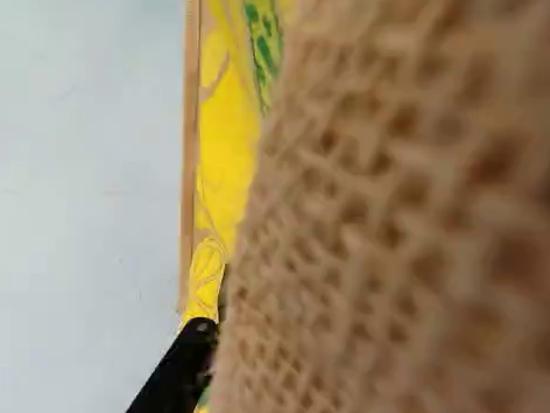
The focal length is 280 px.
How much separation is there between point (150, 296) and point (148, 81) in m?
0.596

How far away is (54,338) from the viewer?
2.474 feet

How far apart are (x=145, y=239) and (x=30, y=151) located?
0.397 meters

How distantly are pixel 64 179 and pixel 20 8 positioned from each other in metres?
0.484

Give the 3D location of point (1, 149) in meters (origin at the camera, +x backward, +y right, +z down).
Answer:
(-0.728, -0.756, -0.157)

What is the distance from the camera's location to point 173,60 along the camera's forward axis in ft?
2.447

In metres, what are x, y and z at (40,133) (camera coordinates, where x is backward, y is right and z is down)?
(-0.733, -0.645, -0.201)

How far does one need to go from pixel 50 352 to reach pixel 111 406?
0.233m

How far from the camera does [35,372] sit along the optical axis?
754 mm

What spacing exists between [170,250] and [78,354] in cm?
40.4

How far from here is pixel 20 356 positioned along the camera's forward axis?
750 millimetres

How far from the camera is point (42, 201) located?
73.9cm

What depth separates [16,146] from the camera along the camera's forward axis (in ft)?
2.395

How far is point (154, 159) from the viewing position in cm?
75.2

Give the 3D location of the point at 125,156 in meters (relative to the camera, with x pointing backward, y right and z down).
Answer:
(-0.748, -0.411, -0.136)

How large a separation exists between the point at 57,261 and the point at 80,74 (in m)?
0.522

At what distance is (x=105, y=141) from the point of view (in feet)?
2.439

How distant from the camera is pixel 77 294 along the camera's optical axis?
2.472 ft
